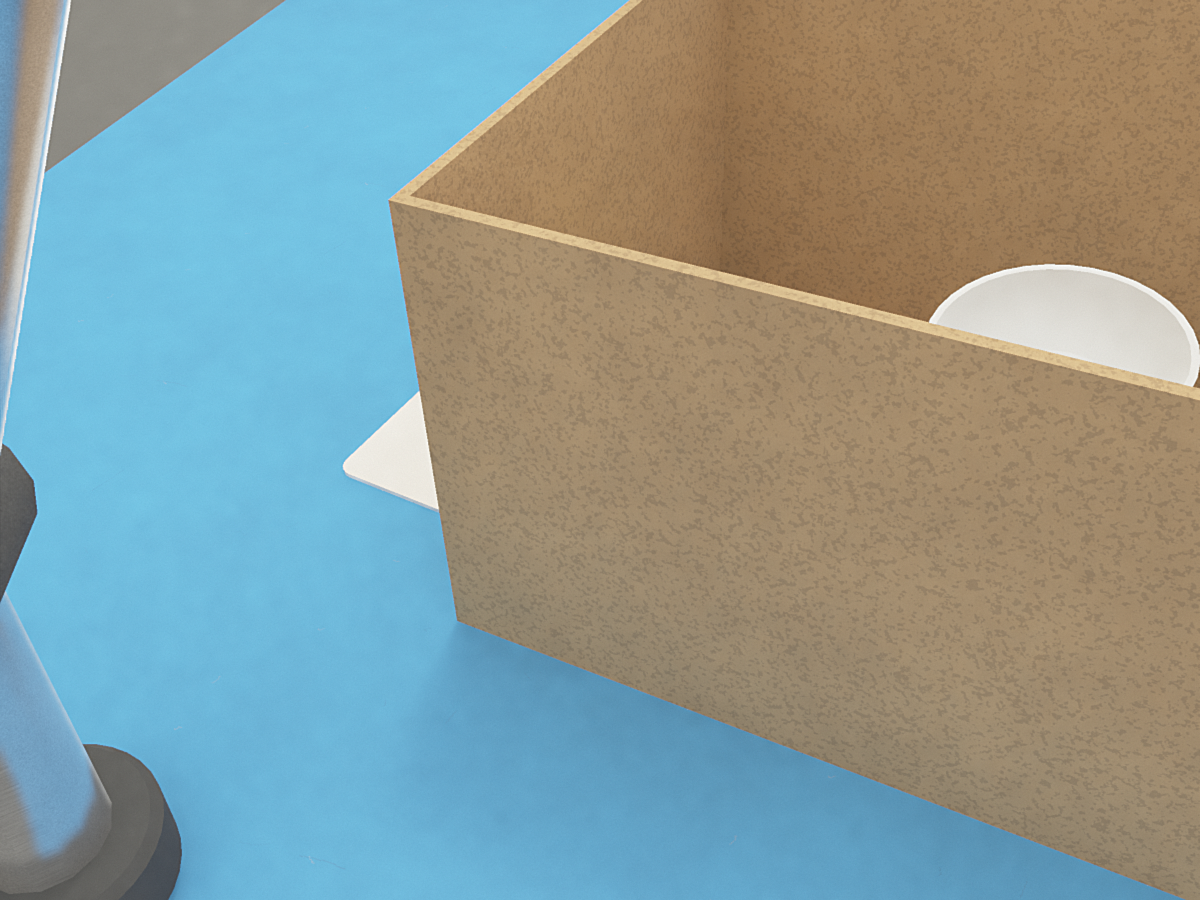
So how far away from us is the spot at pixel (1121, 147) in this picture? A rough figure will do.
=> 614 millimeters
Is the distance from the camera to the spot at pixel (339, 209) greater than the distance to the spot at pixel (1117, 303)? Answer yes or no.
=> yes
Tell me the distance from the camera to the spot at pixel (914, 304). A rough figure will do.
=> 721 millimeters
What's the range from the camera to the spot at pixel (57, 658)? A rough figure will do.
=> 580 millimeters
